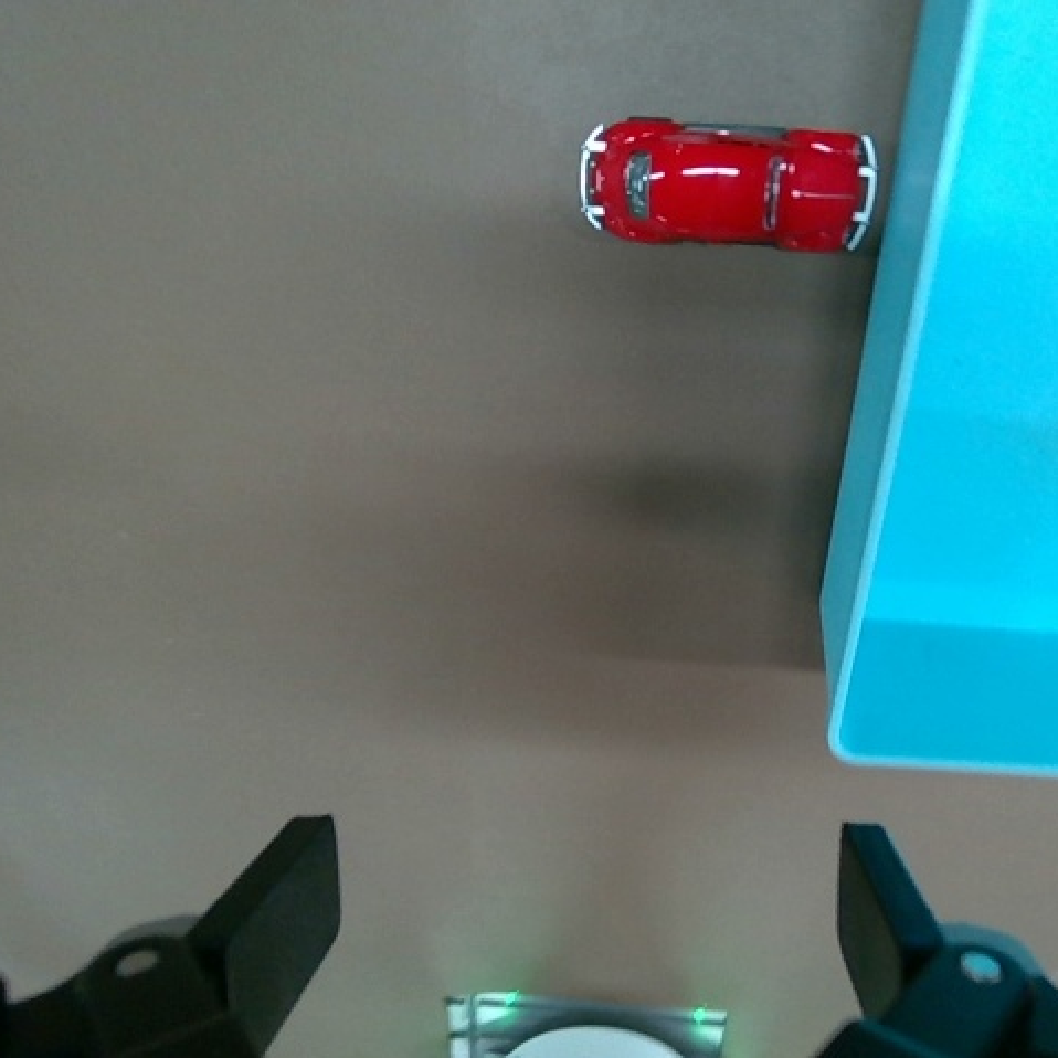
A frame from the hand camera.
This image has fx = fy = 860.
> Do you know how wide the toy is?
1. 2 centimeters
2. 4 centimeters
2. 4 centimeters
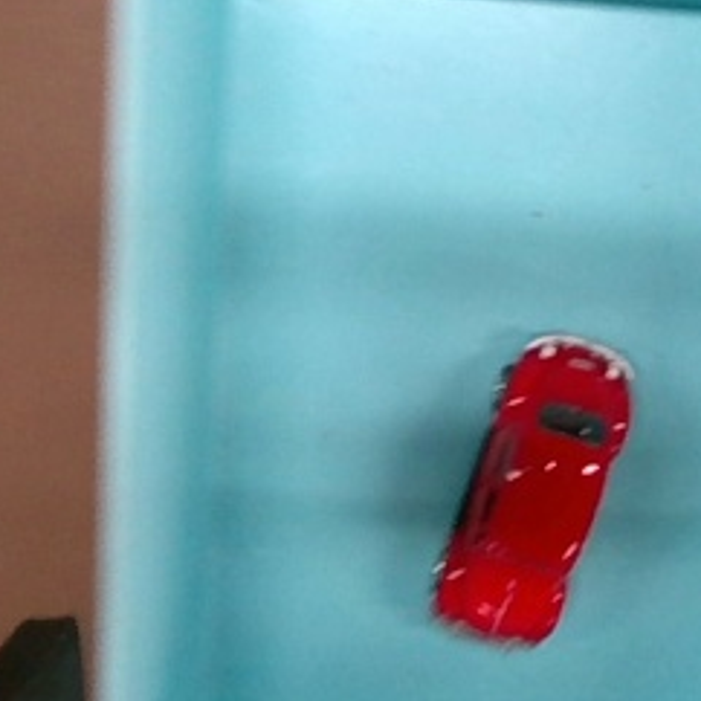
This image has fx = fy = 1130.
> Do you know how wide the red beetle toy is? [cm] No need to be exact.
4 centimeters
